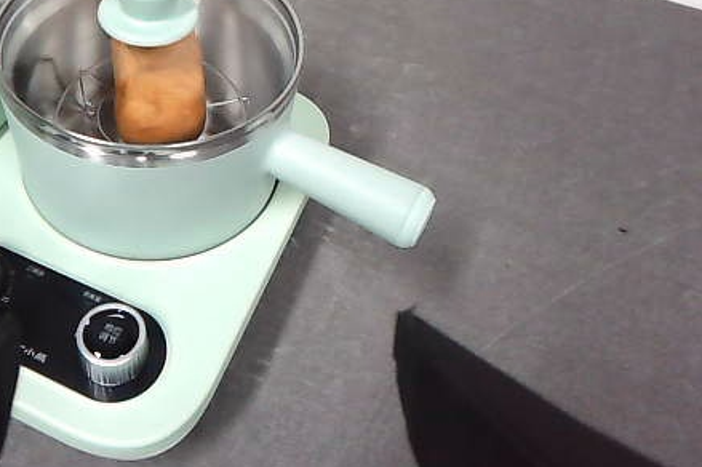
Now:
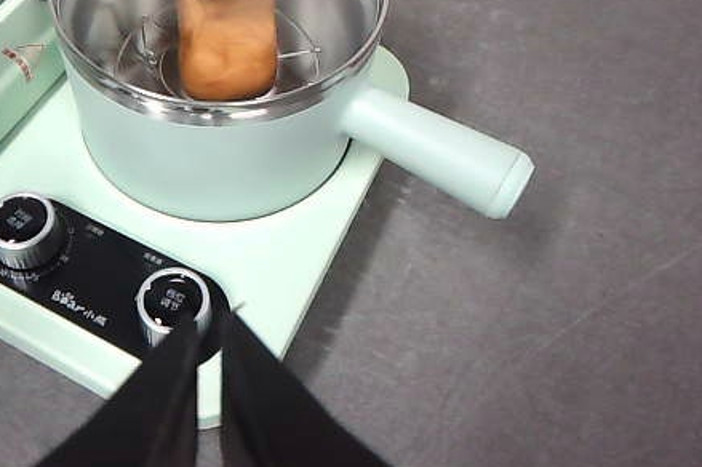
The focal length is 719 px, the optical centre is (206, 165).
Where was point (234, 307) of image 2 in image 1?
[169, 340]
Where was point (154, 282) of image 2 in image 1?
[92, 318]
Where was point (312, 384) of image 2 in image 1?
[246, 414]
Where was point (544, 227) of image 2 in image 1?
[456, 260]
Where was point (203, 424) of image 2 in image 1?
[141, 453]
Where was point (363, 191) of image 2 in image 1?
[289, 228]
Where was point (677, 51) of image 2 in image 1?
[569, 99]
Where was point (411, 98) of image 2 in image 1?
[332, 142]
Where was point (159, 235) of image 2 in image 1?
[96, 274]
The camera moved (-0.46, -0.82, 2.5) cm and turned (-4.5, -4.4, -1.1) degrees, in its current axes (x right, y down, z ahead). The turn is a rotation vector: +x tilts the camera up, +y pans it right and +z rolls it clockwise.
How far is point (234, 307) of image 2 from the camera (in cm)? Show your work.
In image 1: (169, 340)
Lens distortion: small
Without the rotation = (169, 340) rotated by (4.5, 4.4, 1.1) degrees = (222, 281)
Parallax in y = 281 - 307 = -26 px
Pixels from centre = 281 - 165 = 116 px
Depth = (focal length * move down - pixels from centre * move ahead) / parallax = (719 * (-0.82) - 116 * 2.5) / (-26) = (-589.58 - 290) / (-26) = -879.58 / (-26) = 33.8 cm
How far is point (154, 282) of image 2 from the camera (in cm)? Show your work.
In image 1: (92, 318)
Lens distortion: small
Without the rotation = (92, 318) rotated by (4.5, 4.4, 1.1) degrees = (147, 257)
Parallax in y = 257 - 282 = -25 px
Pixels from centre = 257 - 165 = 92 px
Depth = (focal length * move down - pixels from centre * move ahead) / parallax = (719 * (-0.82) - 92 * 2.5) / (-25) = (-589.58 - 230) / (-25) = -819.58 / (-25) = 32.8 cm
